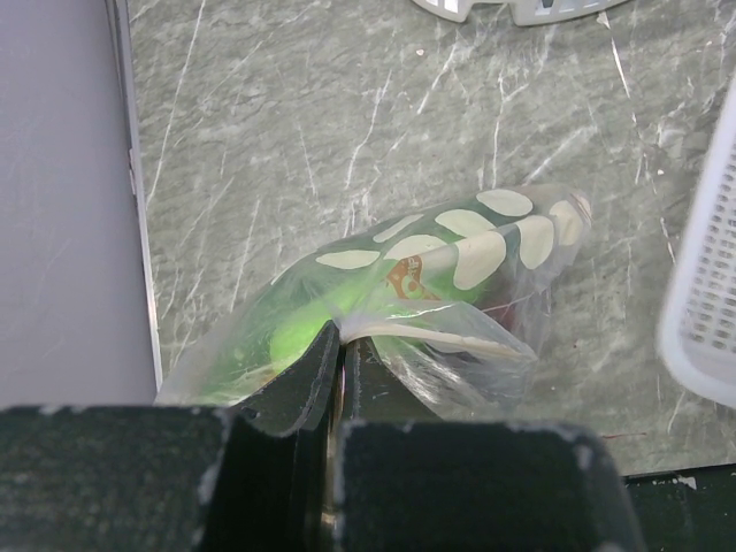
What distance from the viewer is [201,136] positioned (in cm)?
49.1

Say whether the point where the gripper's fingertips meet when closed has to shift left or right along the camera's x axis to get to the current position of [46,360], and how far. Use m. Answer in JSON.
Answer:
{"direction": "left", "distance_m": 0.266}

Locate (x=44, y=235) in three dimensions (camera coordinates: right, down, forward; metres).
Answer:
(-0.292, -0.040, 0.403)

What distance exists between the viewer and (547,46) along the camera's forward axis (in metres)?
0.43

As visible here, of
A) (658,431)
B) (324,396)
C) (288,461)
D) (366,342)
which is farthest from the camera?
(658,431)

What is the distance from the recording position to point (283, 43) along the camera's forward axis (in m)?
0.49

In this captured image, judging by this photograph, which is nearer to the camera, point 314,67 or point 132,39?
point 314,67

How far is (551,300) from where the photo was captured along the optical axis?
1.339 ft

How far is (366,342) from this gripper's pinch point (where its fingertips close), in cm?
2.7

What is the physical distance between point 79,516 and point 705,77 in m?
0.54

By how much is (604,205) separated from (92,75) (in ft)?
1.87

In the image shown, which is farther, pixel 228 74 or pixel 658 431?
pixel 228 74

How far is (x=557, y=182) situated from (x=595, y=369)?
6.84 inches

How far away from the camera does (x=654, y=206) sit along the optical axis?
0.40 meters

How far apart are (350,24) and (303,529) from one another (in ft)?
1.68

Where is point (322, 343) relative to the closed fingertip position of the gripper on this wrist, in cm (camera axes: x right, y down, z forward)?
(-0.6, 0.0, -2.9)

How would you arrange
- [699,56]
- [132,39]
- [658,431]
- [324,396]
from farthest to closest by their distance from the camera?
1. [132,39]
2. [699,56]
3. [658,431]
4. [324,396]

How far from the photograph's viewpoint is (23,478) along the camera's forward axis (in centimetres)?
3.1

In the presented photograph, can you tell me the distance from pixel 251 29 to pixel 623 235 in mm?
442

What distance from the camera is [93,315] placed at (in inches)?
17.11

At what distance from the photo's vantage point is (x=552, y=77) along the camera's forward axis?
0.43m

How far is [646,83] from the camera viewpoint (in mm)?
415

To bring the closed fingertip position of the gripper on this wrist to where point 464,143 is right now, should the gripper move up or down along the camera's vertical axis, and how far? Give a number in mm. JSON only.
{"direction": "up", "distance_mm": 150}

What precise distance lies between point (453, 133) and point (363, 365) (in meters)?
0.38

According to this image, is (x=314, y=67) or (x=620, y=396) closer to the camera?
(x=620, y=396)

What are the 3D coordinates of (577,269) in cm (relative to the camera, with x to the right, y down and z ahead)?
(19.2, -0.8, 40.7)

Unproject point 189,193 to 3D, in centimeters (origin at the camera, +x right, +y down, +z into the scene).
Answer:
(-19.2, -9.2, 48.5)
